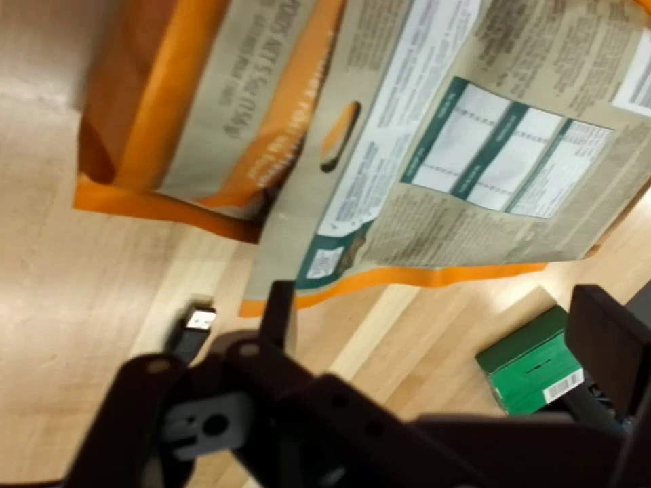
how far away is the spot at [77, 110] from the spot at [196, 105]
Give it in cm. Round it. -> approximately 7 cm
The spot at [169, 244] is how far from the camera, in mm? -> approximately 228 mm
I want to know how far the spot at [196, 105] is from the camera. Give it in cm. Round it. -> approximately 14 cm
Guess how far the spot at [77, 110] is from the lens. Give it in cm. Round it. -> approximately 18 cm
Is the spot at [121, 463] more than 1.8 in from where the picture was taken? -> yes
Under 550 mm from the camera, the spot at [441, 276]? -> yes
